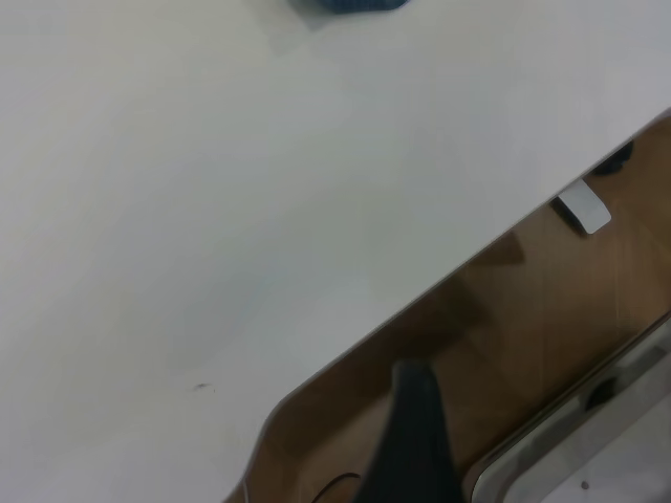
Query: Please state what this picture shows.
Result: The picture shows a white surface with a rounded corner above a brown area, with a blurred dark object at the bottom edge.
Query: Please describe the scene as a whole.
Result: A broad white surface extends across the upper left, with part of a dark blue object visible at the top edge. Beyond its diagonal edge lies a brown area with a small pale rectangular item, a dark item and a thin dark cable. A blurred dark shape rises from the bottom, and a light grey structure is visible at the lower right.
Query: Let me know the depth of the brown floor seen at (545, 314).
Result: ~114.4 cm
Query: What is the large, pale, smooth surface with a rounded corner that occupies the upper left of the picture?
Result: A white tabletop
Query: Kindly provide the distance between the brown floor seen at (545, 314) and the spot at (380, 122).
Result: ~91.1 cm
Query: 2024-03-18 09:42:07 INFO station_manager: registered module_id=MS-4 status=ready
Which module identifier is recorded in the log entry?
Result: The recorded module identifier is MS-4.
